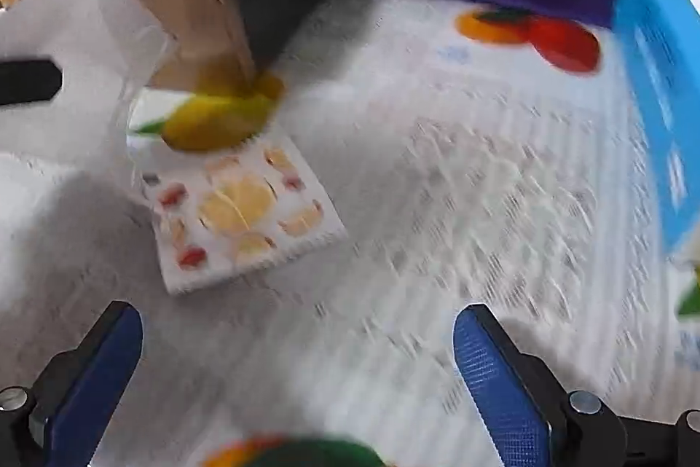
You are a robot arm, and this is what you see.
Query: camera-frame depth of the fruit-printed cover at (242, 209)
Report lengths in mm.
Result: Roughly 170 mm from the viewpoint.
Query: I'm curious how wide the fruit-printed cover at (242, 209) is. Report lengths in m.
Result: I'd estimate 0.067 m.
